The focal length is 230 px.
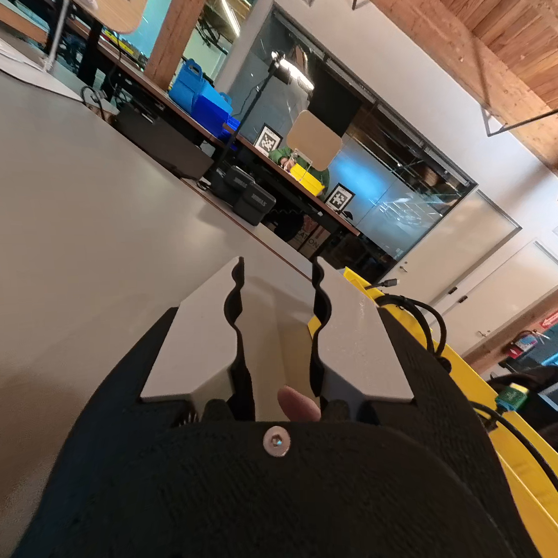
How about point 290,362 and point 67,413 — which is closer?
point 67,413

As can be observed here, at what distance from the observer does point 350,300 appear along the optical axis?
0.097 meters

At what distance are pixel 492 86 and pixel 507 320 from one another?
11.560 feet

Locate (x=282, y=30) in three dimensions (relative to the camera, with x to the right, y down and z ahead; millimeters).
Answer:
(42, -3448, 3254)

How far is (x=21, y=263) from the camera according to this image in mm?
153

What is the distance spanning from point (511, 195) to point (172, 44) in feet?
15.188

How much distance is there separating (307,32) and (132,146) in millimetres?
4033

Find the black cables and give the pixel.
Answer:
(423, 314)

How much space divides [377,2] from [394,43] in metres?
0.481

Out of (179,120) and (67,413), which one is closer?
(67,413)

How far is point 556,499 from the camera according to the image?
222mm

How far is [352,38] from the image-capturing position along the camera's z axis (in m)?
3.048

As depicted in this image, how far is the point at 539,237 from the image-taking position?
3.498 metres

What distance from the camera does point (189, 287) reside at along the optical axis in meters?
0.244

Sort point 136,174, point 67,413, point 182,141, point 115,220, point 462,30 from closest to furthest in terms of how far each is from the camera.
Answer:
point 67,413, point 115,220, point 136,174, point 182,141, point 462,30

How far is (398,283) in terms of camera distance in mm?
4075

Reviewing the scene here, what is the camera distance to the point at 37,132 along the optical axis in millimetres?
290

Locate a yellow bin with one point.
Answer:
(513, 471)

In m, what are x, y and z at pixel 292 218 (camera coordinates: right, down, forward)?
(0.102, -0.445, 1.738)
